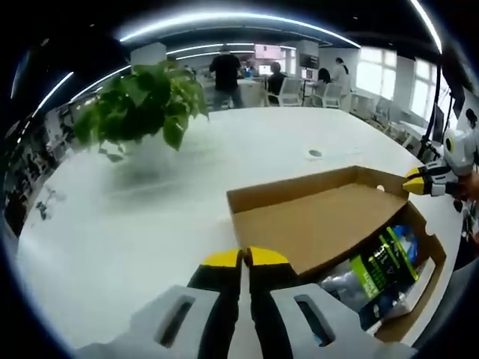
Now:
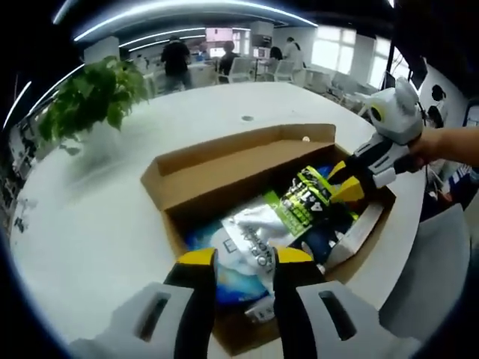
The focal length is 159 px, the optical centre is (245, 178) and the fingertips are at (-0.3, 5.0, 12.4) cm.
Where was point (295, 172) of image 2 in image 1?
[377, 234]
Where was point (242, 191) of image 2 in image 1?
[337, 259]
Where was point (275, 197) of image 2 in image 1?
[360, 262]
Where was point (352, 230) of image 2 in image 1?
[412, 291]
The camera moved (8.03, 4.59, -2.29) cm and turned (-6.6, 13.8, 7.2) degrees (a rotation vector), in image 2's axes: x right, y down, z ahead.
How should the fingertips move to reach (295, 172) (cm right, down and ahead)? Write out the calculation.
Match in image 1: (377, 234)
Lens distortion: too large to triangulate
Estimated depth ~ 23.0 cm
Right of the camera ~ 7.5 cm
Down from the camera ~ -0.9 cm
Offset = (right, down, depth) - fingertips = (7.5, -0.9, 23.0) - (-0.3, 5.0, 12.4) = (7.8, -5.9, 10.6) cm
Is that point where the fingertips would close? no
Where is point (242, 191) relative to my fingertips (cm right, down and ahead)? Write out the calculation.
Match in image 1: (337, 259)
Lens distortion: too large to triangulate
Estimated depth ~ 19.5 cm
Right of the camera = (x - centre x) * depth / focal length = (242 - 245) * 19.5 / 159 = -0.4 cm
Down from the camera = (y - centre y) * depth / focal length = (191 - 178) * 19.5 / 159 = 1.6 cm
Offset = (right, down, depth) - fingertips = (-0.4, 1.6, 19.5) - (-0.3, 5.0, 12.4) = (-0.1, -3.4, 7.1) cm
Is that point where the fingertips would close? no
